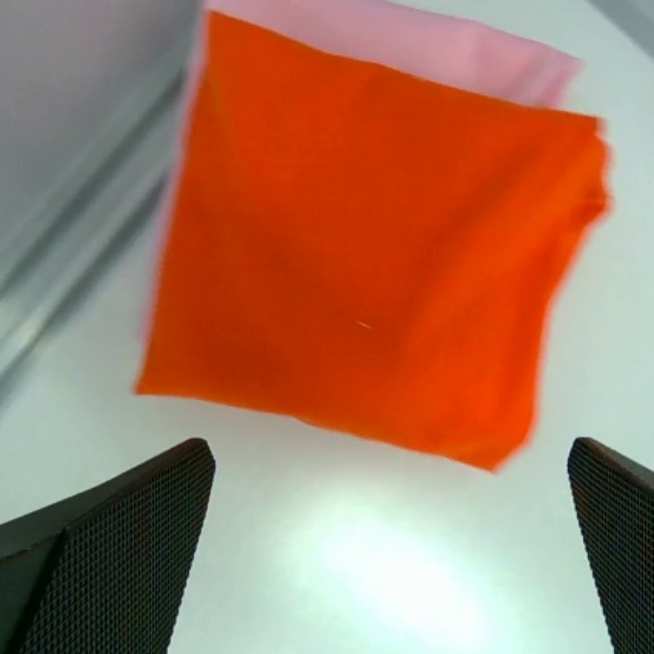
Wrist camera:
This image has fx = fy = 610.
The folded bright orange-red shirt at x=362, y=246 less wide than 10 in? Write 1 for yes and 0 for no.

1

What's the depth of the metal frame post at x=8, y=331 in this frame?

32.4 cm

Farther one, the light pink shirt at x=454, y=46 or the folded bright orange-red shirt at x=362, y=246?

The light pink shirt

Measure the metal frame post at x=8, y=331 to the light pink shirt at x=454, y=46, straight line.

28.4 cm

